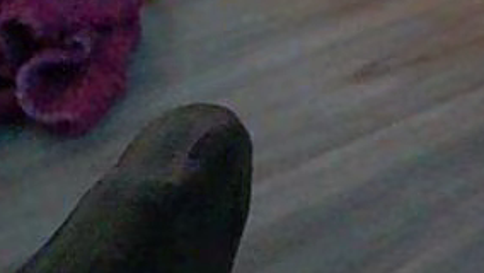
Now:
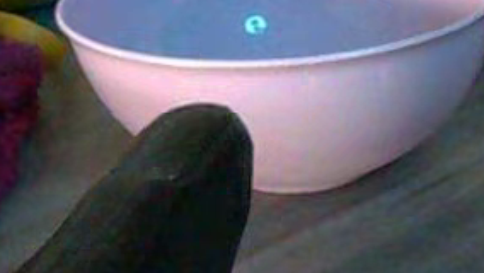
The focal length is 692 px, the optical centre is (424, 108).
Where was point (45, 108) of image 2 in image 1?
[147, 30]
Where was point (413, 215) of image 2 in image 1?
out of view
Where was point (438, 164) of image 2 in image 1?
out of view
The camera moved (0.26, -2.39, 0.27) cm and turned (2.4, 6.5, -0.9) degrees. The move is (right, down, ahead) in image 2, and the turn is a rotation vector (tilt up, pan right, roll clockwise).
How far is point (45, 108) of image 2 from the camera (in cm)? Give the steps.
In image 1: (147, 30)
Lens distortion: small
With the camera's turn undone = (147, 30) rotated by (-2.4, -6.5, 0.9) degrees = (54, 51)
Disparity in y = 51 - 108 = -57 px
Pixels from centre = 51 - 108 = -57 px
Depth = (focal length * move down - pixels from centre * move ahead) / disparity = (692 * (-2.39) - (-57) * 0.27) / (-57) = (-1653.88 - (-15.39)) / (-57) = -1638.49 / (-57) = 28.7 cm
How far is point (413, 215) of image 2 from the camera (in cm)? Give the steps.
In image 1: out of view, so can't triangulate
Depth by eye ~ 21.7 cm
